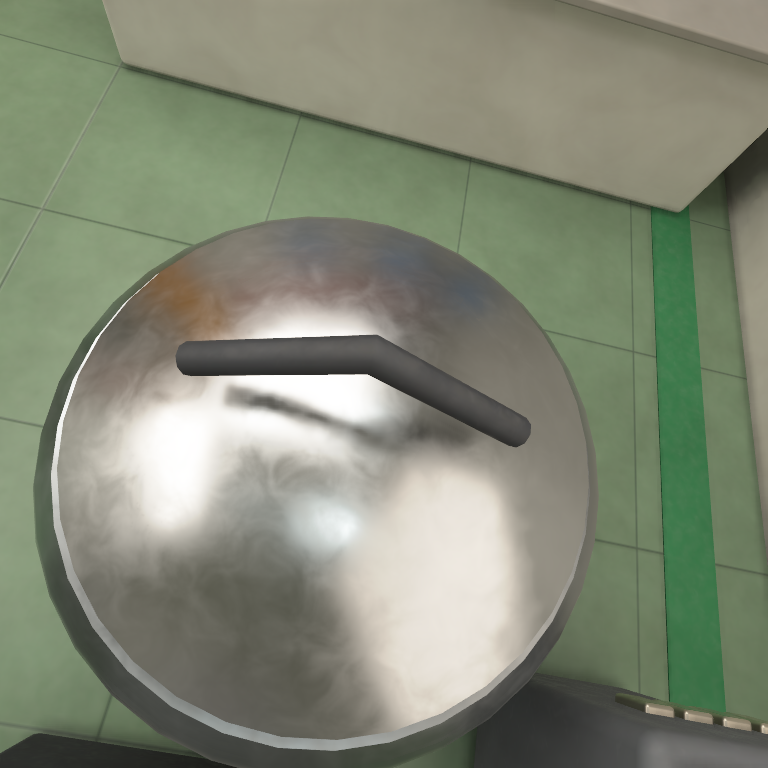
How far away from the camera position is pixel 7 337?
5.782 ft

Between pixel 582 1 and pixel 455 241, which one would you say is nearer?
pixel 582 1

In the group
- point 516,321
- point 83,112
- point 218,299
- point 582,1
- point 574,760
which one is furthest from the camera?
point 83,112

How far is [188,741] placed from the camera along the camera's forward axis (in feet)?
2.276

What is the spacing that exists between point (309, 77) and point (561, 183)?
123.0cm

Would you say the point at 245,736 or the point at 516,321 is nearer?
the point at 245,736

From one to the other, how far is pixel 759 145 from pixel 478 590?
279.3 centimetres

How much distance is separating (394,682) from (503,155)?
7.421ft

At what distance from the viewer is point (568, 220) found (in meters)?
2.375

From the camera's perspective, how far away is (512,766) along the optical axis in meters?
1.283

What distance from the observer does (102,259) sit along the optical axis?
6.311ft

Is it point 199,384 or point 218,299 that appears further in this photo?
point 218,299

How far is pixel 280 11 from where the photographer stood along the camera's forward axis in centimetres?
193.1

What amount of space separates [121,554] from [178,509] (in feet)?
0.341

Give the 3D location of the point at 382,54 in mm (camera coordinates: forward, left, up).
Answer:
(2015, 6, 1280)

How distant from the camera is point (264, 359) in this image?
1.895 feet

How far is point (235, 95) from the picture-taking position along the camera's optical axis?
2.315 m

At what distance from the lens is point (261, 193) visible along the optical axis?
7.047 ft

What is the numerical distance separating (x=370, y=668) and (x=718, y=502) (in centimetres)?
185.2

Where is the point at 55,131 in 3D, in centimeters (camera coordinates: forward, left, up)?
(209.1, 132.4, 101.8)

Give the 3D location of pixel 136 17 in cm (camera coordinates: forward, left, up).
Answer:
(204.8, 97.7, 144.7)

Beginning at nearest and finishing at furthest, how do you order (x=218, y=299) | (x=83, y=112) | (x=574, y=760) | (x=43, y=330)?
(x=218, y=299), (x=574, y=760), (x=43, y=330), (x=83, y=112)

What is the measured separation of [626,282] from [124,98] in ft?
7.583
